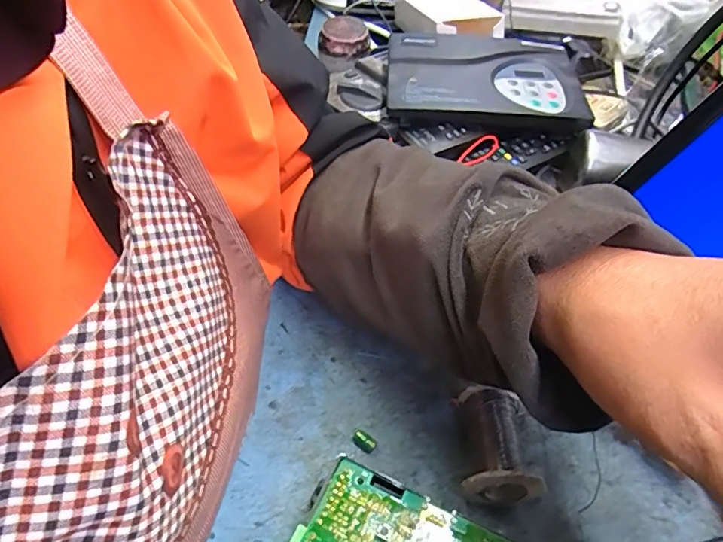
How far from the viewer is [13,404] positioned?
12.9 centimetres

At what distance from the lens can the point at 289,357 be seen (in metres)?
0.352

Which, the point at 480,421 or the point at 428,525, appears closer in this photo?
the point at 428,525

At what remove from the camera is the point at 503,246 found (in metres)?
0.209

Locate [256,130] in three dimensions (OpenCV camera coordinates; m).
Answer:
(-0.051, -0.069, 0.249)

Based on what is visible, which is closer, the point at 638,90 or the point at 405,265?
the point at 405,265

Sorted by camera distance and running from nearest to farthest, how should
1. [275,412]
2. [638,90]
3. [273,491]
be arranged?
[273,491] < [275,412] < [638,90]

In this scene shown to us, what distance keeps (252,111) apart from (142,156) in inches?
2.45

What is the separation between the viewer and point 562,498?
0.997 ft

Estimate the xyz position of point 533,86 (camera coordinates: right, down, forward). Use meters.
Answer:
(0.176, -0.189, 0.522)

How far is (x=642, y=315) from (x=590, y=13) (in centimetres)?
70.2

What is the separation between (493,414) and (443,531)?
8.9 centimetres

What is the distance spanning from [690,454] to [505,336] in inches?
2.65

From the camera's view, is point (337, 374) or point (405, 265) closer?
point (405, 265)

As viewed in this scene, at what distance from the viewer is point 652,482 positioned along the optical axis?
316 millimetres

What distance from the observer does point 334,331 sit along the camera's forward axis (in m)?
0.369

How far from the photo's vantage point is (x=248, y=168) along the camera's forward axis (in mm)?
258

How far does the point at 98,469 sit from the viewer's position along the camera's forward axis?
14.5 cm

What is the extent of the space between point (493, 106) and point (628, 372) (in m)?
0.385

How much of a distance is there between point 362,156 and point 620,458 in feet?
0.822

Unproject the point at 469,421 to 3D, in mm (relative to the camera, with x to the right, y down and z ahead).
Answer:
(67, 94, 318)

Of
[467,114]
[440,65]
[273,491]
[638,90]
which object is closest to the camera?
[273,491]

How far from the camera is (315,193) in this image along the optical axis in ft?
1.028
